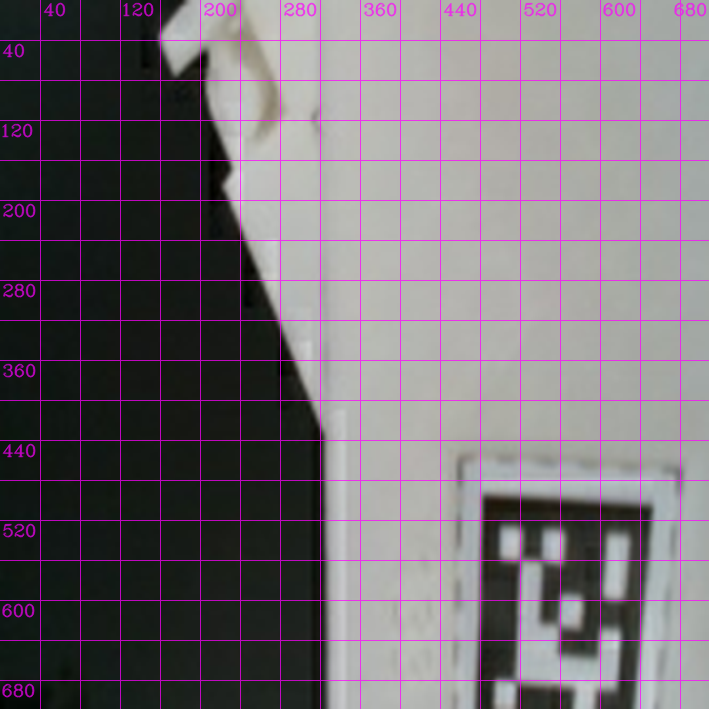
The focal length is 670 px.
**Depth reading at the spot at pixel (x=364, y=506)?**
About 3.2 in.

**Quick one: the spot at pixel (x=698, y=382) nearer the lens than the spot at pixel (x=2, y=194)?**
Yes.

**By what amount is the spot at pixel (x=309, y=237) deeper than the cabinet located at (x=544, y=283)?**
About 1.3 in.

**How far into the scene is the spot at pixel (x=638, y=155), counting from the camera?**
About 2.8 in.

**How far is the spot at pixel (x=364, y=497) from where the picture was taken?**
About 3.2 in.

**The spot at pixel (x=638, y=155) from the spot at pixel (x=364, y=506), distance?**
About 1.5 in.

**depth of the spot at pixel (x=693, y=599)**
About 3.2 in.

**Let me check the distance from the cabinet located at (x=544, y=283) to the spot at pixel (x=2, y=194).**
About 5.8 in.

